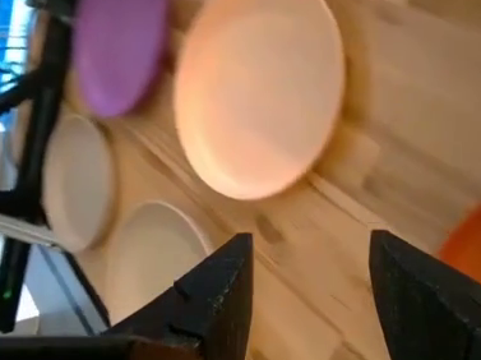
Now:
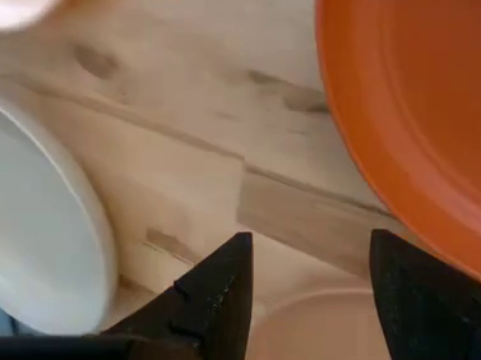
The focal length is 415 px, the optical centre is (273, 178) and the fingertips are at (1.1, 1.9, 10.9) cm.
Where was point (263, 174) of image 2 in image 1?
[354, 347]
